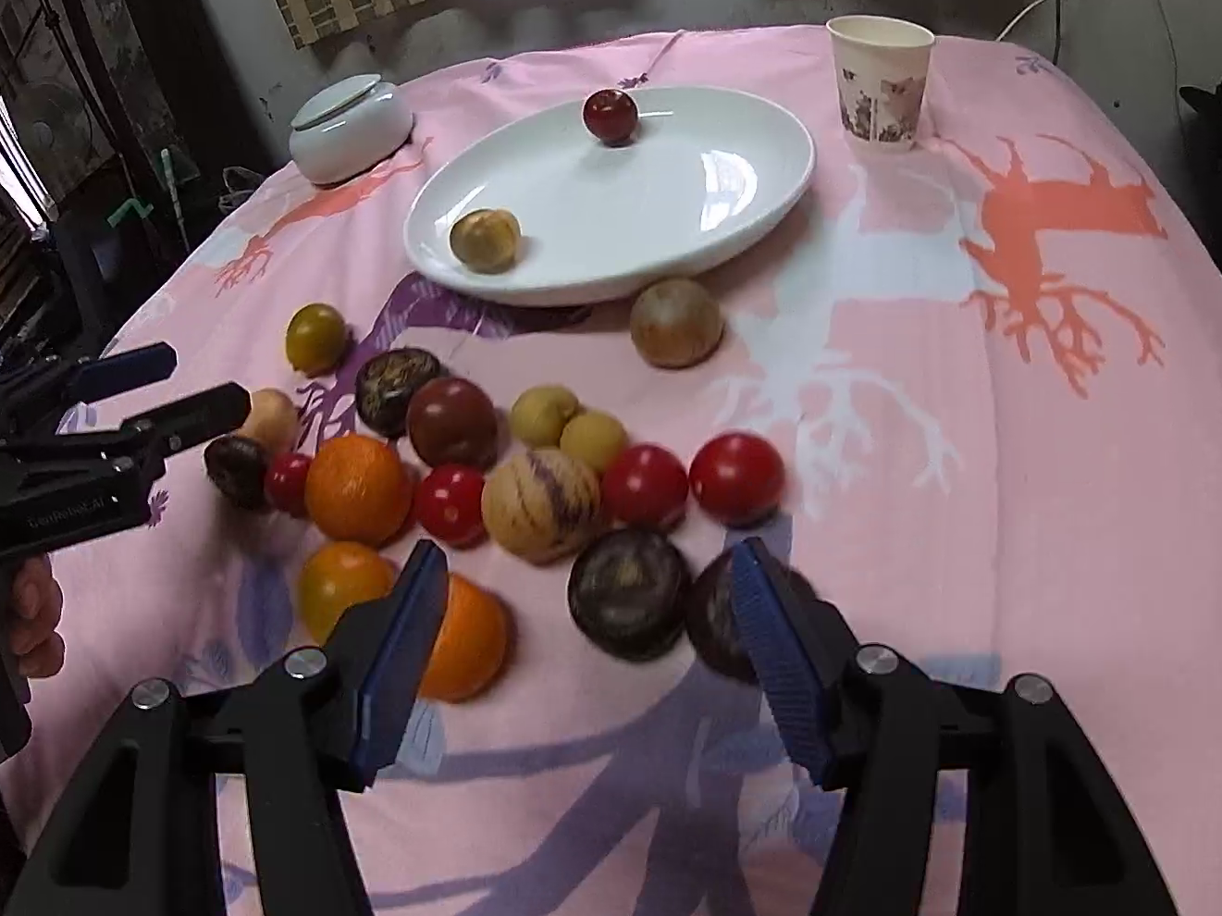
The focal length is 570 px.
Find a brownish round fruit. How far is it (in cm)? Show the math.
Pixel: (677, 322)
Endpoints: (632, 339), (720, 308)
Size in the image = sqrt((720 - 632)^2 + (339 - 308)^2) = 93 px
True size: about 4.0 cm
Distance = focal length * true size / size in the image = 570 * 4.0 / 93 = 24.5 cm
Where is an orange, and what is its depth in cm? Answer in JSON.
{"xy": [467, 639], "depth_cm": 16.2}
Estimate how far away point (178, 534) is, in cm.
25.8
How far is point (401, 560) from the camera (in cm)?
21.6
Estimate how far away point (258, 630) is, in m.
0.207
